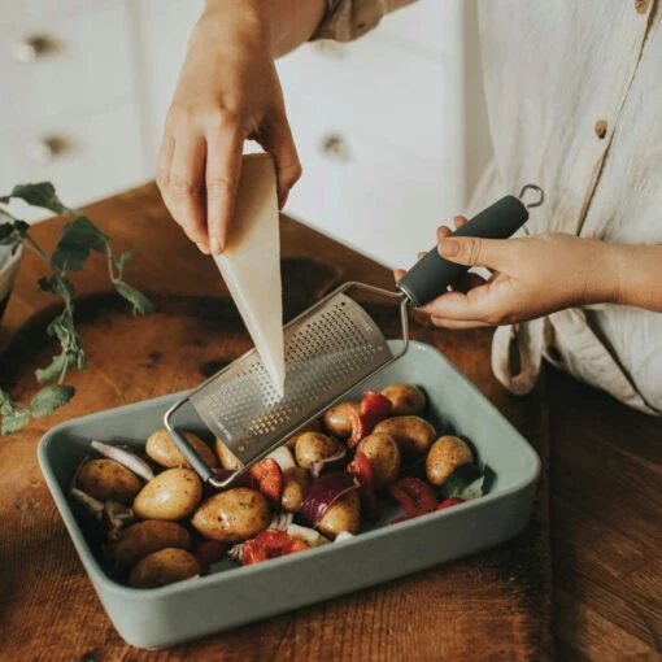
> Tell me the distance from the camera to the wedge of parmesan cheese near (x=258, y=264).
About 40.1 in from the camera.
> how long is the thing, the potato near (x=147, y=540)
I make the potato near (x=147, y=540) about 2.1 in.
> Quick check: width of the wedge of parmesan cheese near (x=258, y=264)?
Probably around 1.6 in.
> Which is the bigger of the two objects in reality, the red onion wedge near (x=125, y=460) or the cheese grater?
The cheese grater is the bigger object.
> Determine the distance from the red onion wedge near (x=125, y=460) to the wedge of parmesan cheese near (x=258, y=264).
approx 6.9 in
